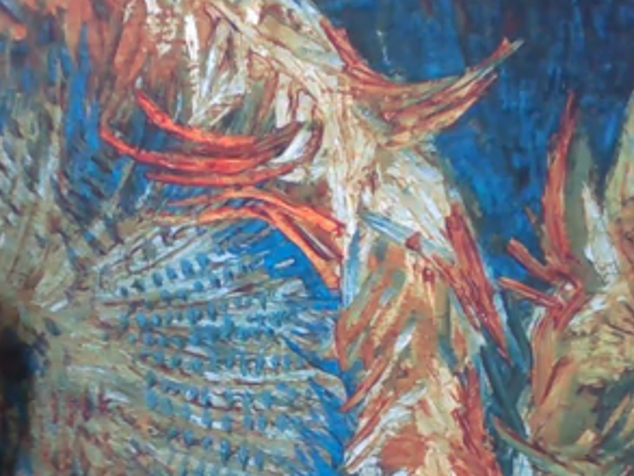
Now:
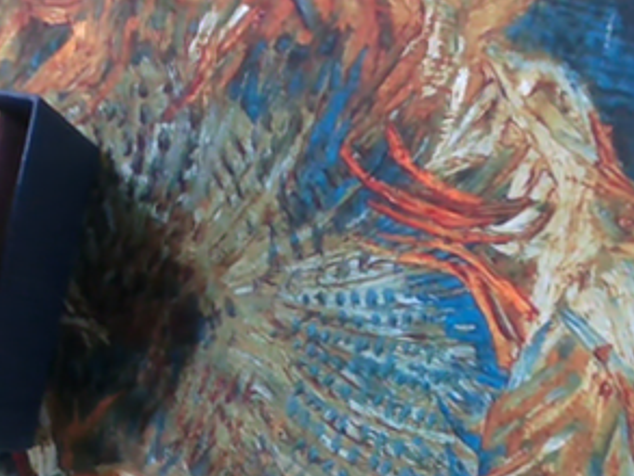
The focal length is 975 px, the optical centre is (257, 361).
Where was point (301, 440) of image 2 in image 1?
[173, 428]
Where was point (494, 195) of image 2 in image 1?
[264, 130]
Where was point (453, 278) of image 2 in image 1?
[256, 221]
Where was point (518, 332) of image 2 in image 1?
[334, 250]
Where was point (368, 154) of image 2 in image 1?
[130, 129]
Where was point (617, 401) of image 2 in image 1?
[442, 281]
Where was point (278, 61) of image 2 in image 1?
[1, 65]
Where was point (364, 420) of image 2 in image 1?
[225, 386]
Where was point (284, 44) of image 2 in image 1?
[1, 45]
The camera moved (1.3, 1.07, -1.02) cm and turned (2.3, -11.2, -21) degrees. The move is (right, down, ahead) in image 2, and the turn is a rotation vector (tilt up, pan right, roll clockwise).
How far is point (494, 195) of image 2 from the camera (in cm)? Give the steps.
Same point in image 1: (264, 130)
Lens distortion: small
With the camera's turn undone = (264, 130) rotated by (-2.3, 11.2, 21) degrees = (530, 217)
Shift in x = 530 - 494 = 36 px
Pixels from centre = 530 - 257 = 273 px
Depth = (focal length * move right - pixels from centre * move ahead) / shift = (975 * 1.3 - 273 * (-1.02)) / 36 = (1267.5 - (-278.46)) / 36 = 1545.96 / 36 = 42.9 cm
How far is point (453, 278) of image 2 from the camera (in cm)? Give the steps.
Same point in image 1: (256, 221)
Lens distortion: small
With the camera's turn undone = (256, 221) rotated by (-2.3, 11.2, 21) degrees = (489, 301)
Shift in x = 489 - 453 = 36 px
Pixels from centre = 489 - 257 = 232 px
Depth = (focal length * move right - pixels from centre * move ahead) / shift = (975 * 1.3 - 232 * (-1.02)) / 36 = (1267.5 - (-236.64)) / 36 = 1504.14 / 36 = 41.8 cm
